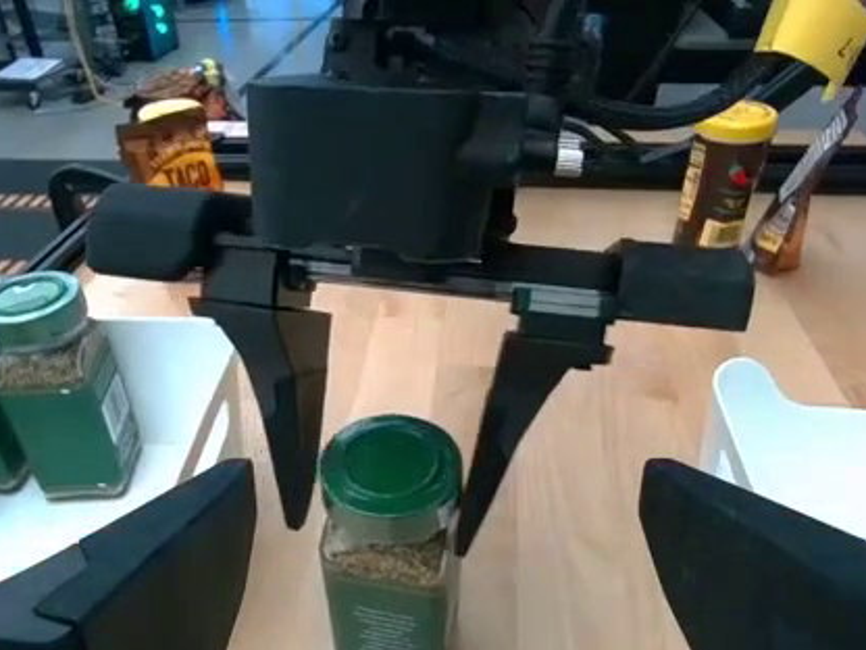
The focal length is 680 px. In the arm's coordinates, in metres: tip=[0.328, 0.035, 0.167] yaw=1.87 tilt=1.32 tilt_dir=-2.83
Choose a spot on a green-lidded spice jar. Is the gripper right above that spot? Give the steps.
Green-lidded spice jar: pixel (390, 461)
Spot straight below the gripper: below the picture
Gap right in the picture ≈ -0.011 m
Gap up in the picture ≈ 0.079 m
Picture right, in the arm's axes = (cos(yaw), sin(yaw)) = (cos(1.87), sin(1.87)) = (-0.295, 0.956)
Picture up, in the arm's axes = (-sin(yaw), cos(yaw)) = (-0.956, -0.295)
Move = gap right × picture right + gap up × picture up = -0.011 × (-0.295, 0.956) + 0.079 × (-0.956, -0.295) = (-0.072, -0.034) m
Target = tip + move = (0.328, 0.035) + (-0.072, -0.034) = (0.256, 0.001) m
Distance to move = √((-0.072)² + (-0.034)²) = 0.080 m
Lined up (within 0.02 m)? 0.080 ≥ 0.02, so no
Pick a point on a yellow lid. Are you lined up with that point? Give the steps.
Yellow lid: pixel (746, 123)
Spot straight below the gripper: below the picture
Gap right in the picture ≈ 0.223 m
Gap up in the picture ≈ 0.380 m
Picture right, in the arm's axes = (cos(yaw), sin(yaw)) = (cos(1.87), sin(1.87)) = (-0.295, 0.956)
Picture up, in the arm's axes = (-sin(yaw), cos(yaw)) = (-0.956, -0.295)
Move = gap right × picture right + gap up × picture up = 0.223 × (-0.295, 0.956) + 0.380 × (-0.956, -0.295) = (-0.429, 0.101) m
Target = tip + move = (0.328, 0.035) + (-0.429, 0.101) = (-0.101, 0.136) m
Distance to move = √((-0.429)² + 0.101²) = 0.441 m
Lined up (within 0.02 m)? 0.441 ≥ 0.02, so no
